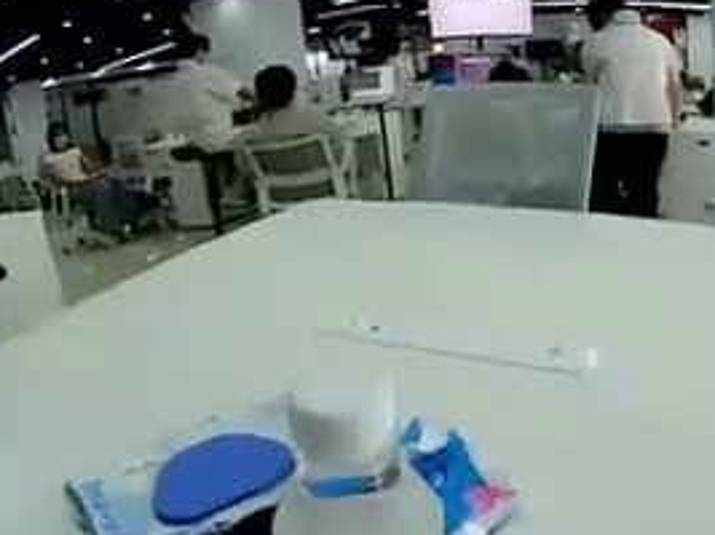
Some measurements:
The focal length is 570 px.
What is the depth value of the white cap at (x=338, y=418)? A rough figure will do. About 16 centimetres from the camera.
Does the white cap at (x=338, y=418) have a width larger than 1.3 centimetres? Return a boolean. true
